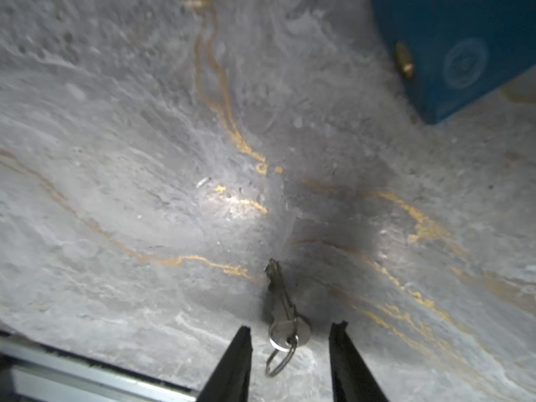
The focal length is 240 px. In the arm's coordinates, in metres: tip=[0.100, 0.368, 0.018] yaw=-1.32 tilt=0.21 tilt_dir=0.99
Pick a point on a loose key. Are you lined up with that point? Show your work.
Loose key: at (283, 313)
Spot straight below the gripper: (291, 319)
Offset right in the image ≈ -0.004 m
Offset up in the image ≈ 0.002 m
Image right, in the arm's axes = (cos(yaw), sin(yaw)) = (cos(-1.32), sin(-1.32)) = (0.248, -0.969)
Image up, in the arm's axes = (-sin(yaw), cos(yaw)) = (0.969, 0.248)
Move = offset right × image right + offset up × image up = -0.004 × (0.248, -0.969) + 0.002 × (0.969, 0.248) = (0.001, 0.004) m
Goal = tip + move = (0.100, 0.368) + (0.001, 0.004) = (0.101, 0.372) m
Distance to move = √(0.001² + 0.004²) = 0.004 m
Lined up (within 0.02 m)? 0.004 < 0.02, so yes
